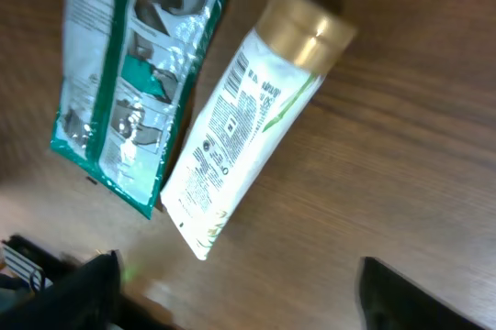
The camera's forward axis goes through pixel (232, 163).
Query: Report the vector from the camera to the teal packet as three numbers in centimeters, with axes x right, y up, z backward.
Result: -7.0, 9.0, -21.5
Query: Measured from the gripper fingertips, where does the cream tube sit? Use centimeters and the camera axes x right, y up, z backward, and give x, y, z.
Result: 3.0, 9.3, -5.2
